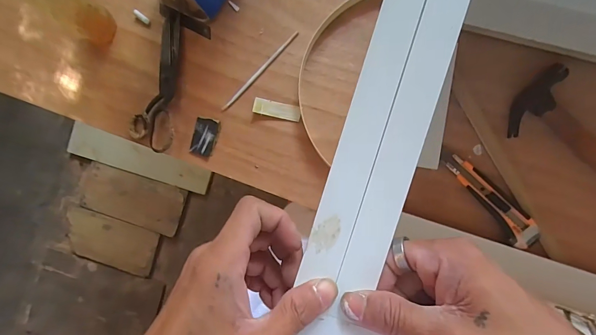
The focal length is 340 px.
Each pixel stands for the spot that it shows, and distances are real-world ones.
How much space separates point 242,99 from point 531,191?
0.43m

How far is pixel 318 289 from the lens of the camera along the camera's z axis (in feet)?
0.62

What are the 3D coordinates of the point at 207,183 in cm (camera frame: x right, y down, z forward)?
(-33.3, 6.1, 125.0)

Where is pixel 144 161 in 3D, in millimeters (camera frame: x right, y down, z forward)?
(-542, -21, 1202)

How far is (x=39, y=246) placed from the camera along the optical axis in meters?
1.29

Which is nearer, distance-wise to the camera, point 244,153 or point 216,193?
point 244,153

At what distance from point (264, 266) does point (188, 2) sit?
0.43 m

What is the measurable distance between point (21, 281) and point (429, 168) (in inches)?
60.73

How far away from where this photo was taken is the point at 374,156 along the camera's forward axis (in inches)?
7.78

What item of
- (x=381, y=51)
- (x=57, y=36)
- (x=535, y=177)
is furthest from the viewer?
(x=57, y=36)

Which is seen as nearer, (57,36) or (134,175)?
(57,36)

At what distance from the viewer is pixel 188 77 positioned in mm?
533

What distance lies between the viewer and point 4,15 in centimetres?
57.6

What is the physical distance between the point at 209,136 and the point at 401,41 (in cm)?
38.6

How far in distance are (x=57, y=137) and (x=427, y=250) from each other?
1449mm

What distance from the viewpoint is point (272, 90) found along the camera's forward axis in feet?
1.69

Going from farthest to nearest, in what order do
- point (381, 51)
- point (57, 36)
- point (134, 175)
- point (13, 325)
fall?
point (13, 325) > point (134, 175) > point (57, 36) > point (381, 51)

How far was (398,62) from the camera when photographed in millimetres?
196

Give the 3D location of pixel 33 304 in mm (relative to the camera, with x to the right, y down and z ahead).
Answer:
(-1036, 538, 1333)

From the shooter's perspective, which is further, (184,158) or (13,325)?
(13,325)

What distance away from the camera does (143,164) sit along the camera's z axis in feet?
3.96

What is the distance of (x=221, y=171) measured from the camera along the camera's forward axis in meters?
0.53

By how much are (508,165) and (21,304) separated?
5.556ft
